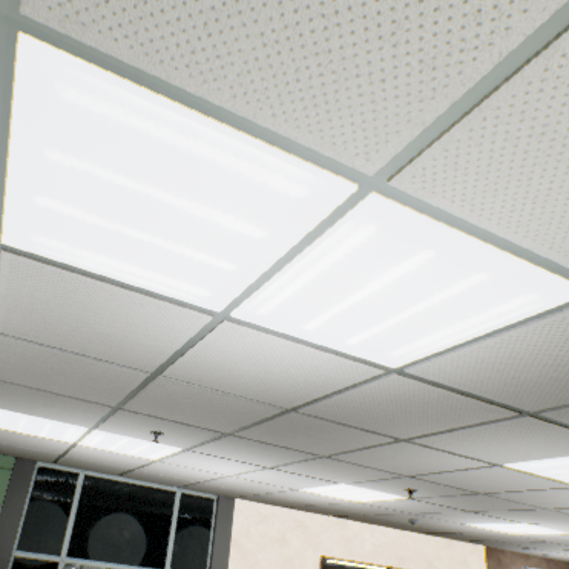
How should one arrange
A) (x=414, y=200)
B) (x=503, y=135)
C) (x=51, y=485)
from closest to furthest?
(x=503, y=135) → (x=414, y=200) → (x=51, y=485)

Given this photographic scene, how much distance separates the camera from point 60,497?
657 centimetres

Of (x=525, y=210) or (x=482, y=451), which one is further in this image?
(x=482, y=451)

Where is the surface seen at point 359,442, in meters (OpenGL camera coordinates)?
(0.58, -1.29, -3.99)

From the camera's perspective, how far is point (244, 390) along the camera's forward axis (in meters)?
3.09

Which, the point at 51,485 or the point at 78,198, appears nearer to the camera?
the point at 78,198

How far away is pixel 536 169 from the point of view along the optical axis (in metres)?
1.43

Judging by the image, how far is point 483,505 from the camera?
6.04 meters

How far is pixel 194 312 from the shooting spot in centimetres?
221

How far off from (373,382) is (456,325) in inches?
30.2

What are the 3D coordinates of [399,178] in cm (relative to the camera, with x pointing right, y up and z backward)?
(30, 28, -146)

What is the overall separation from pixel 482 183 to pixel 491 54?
1.29 ft

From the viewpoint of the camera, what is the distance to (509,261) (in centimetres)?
178

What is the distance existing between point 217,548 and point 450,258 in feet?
23.9

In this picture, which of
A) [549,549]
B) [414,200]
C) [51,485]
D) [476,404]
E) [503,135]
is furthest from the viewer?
[549,549]

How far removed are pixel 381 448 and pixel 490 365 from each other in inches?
73.3

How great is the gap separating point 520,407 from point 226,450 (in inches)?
107

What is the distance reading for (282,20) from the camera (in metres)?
1.08

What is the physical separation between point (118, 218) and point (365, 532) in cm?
911

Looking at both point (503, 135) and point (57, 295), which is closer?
point (503, 135)

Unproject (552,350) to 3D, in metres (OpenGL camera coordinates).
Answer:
(1.14, -0.30, -2.34)

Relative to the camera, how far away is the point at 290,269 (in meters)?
1.87

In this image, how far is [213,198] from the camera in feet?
5.08
